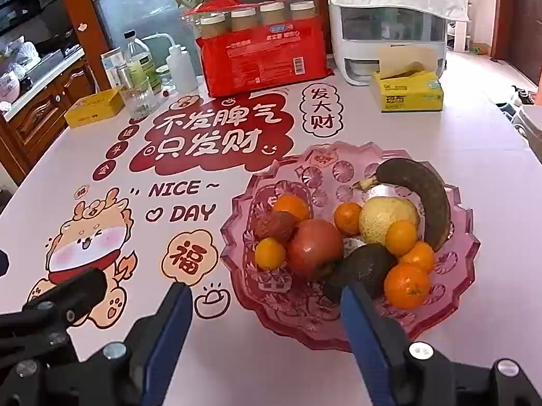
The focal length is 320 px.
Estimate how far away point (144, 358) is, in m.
0.074
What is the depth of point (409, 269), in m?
0.270
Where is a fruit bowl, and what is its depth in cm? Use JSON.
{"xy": [457, 263], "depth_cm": 27.8}
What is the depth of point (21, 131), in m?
1.258
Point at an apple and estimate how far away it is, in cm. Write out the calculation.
Pixel: (314, 248)
Opposite edges: (288, 267), (336, 228)
Size in pixels = √((336 − 288)² + (267 − 228)²) = 62 px
True size ≈ 6.6 cm
Distance from the camera = focal length × true size / size in pixels = 320 × 6.6 / 62 = 34.1 cm
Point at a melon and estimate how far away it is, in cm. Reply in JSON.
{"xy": [384, 214], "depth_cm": 31.4}
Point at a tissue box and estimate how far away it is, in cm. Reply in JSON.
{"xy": [408, 95], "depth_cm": 53.6}
